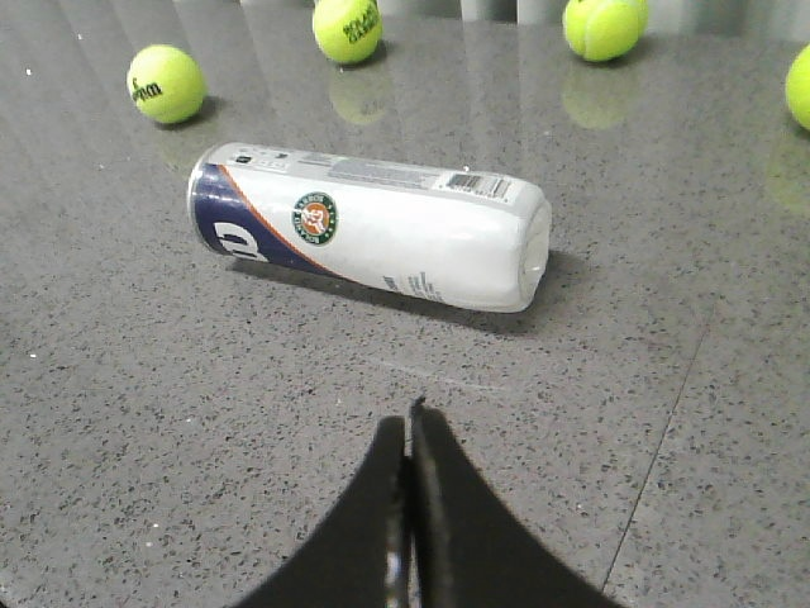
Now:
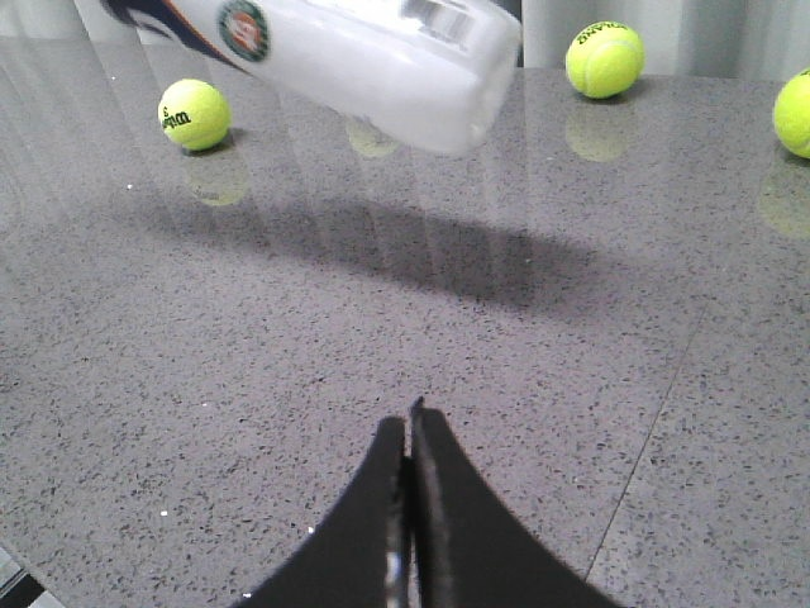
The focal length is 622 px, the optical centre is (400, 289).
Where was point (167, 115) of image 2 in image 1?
[137, 87]
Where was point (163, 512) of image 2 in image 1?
[148, 543]
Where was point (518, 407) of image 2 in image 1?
[518, 423]
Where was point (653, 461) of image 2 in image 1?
[660, 485]
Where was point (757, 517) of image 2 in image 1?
[769, 548]
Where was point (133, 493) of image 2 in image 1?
[116, 521]
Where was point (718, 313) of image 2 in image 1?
[727, 314]
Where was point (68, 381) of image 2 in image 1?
[44, 393]
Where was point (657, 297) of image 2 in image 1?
[662, 295]
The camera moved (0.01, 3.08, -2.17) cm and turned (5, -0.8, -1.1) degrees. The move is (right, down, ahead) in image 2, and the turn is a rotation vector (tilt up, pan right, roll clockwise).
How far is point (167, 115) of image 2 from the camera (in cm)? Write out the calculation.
Match in image 1: (137, 87)
Lens distortion: small
Without the rotation = (137, 87) rotated by (-5, 0.8, 1.1) degrees = (157, 142)
Disparity in y = 142 - 115 = 27 px
Pixels from centre = 142 - 289 = -147 px
Depth = (focal length · move down - pixels from centre · move ahead) / disparity = (622 · 3.08 - (-147) · (-2.17)) / 27 = (1915.76 - 318.99) / 27 = 1596.77 / 27 = 59.1 cm
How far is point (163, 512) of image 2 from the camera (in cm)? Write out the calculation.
Match in image 1: (148, 543)
Lens distortion: small
Without the rotation = (148, 543) rotated by (-5, 0.8, 1.1) degrees = (143, 602)
Disparity in y = 602 - 512 = 90 px
Pixels from centre = 602 - 289 = 313 px
Depth = (focal length · move down - pixels from centre · move ahead) / disparity = (622 · 3.08 - 313 · (-2.17)) / 90 = (1915.76 - (-679.21)) / 90 = 2594.97 / 90 = 28.8 cm
